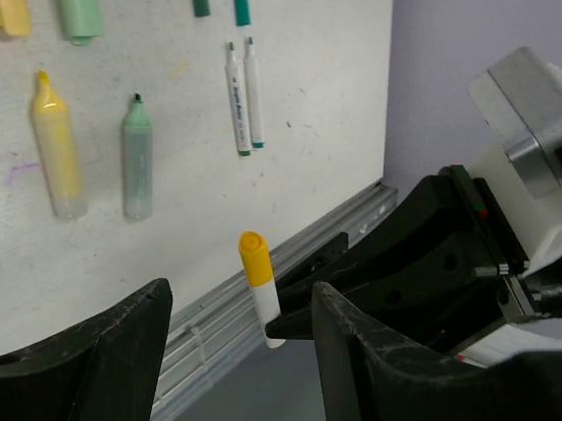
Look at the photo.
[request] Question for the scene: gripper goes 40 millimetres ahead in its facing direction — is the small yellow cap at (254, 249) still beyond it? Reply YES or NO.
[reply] NO
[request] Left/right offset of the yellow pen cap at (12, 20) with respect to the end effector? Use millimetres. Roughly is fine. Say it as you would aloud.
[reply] Left: one hundred forty millimetres
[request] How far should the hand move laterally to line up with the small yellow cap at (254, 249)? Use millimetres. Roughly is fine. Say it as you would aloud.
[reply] Right: five millimetres
